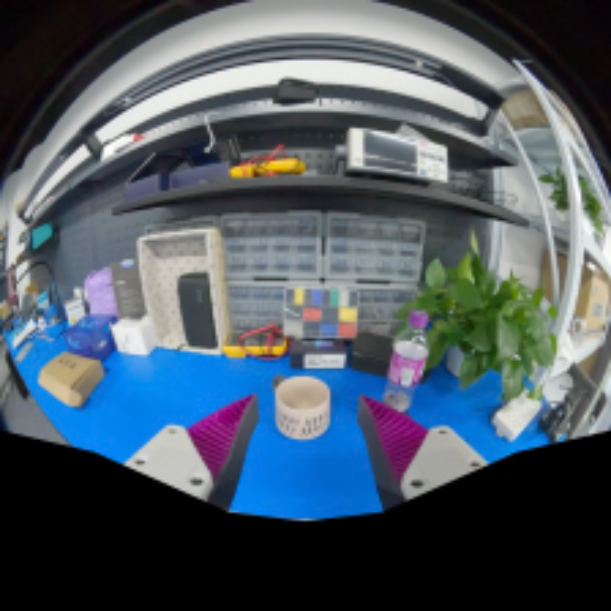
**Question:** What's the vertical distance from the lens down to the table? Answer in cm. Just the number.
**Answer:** 37.0

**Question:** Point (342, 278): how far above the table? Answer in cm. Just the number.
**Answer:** 20.5

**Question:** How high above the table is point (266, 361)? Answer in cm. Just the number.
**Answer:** 0.0

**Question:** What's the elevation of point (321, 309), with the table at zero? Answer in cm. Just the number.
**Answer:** 13.5

